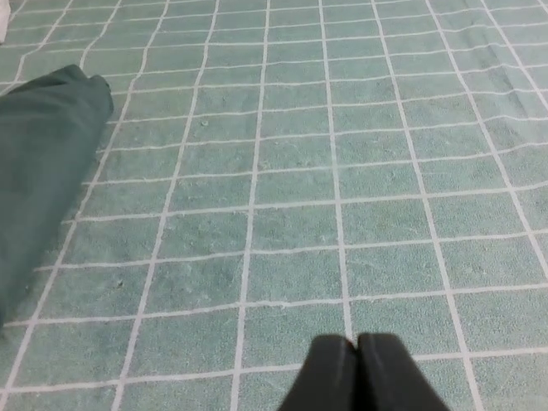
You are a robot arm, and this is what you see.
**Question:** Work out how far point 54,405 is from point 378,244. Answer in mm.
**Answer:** Around 167 millimeters.

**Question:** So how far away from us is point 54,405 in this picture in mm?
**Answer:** Looks like 316 millimeters.

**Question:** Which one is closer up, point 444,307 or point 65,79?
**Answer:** The nearer one is point 444,307.

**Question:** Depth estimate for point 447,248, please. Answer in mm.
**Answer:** Its depth is about 372 millimeters.

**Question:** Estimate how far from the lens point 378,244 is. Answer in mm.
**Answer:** That's 379 millimeters.

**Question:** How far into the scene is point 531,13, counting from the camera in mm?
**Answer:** Looks like 614 millimeters.

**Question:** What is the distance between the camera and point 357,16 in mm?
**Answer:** It's 645 millimeters away.

